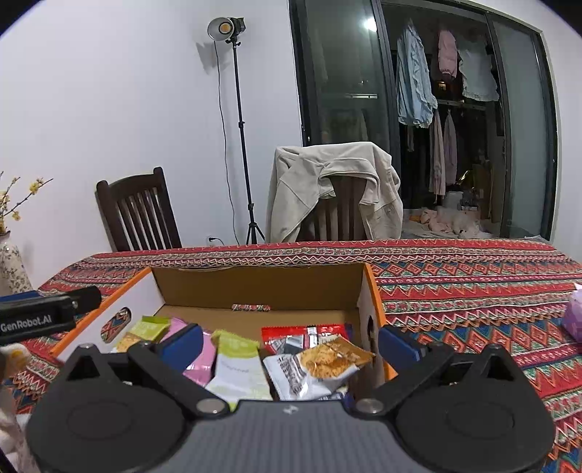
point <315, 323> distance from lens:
34.2 centimeters
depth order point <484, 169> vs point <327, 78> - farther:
Point <484, 169>
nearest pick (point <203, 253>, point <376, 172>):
Point <203, 253>
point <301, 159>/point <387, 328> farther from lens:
Point <301, 159>
